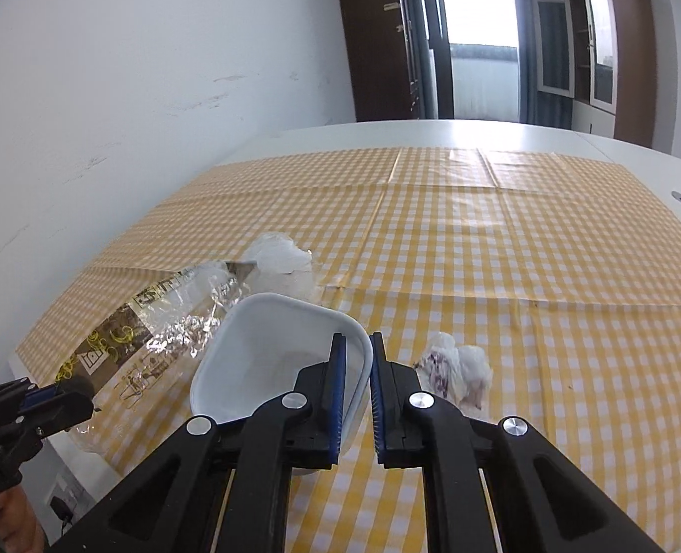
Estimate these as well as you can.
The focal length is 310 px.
Is point (362, 281) less than 660 mm from the camera? (Y/N)
Answer: Y
Let me know the depth of point (202, 214). (in mm) Reply in plain English.
Answer: The estimated depth of point (202, 214) from the camera is 568 mm.
Along the viewing direction, how far away is point (480, 266)? (in mm) Reply in plain English.
Answer: Looking through the camera, point (480, 266) is about 313 mm away.
i need the depth for point (430, 368)
(in mm) Reply in plain English.
Answer: From the viewpoint of this photo, point (430, 368) is 181 mm away.
please estimate depth for point (382, 263)
(in mm) Reply in plain English.
Answer: From the lens, point (382, 263) is about 346 mm away.
If I'm looking through this camera, how far away is point (377, 22)? (in mm) Reply in plain English.
Answer: The z-distance from the camera to point (377, 22) is 1623 mm.
depth from camera for point (186, 486)
(in mm) Reply in plain English.
Answer: The distance from the camera to point (186, 486) comes out to 46 mm.
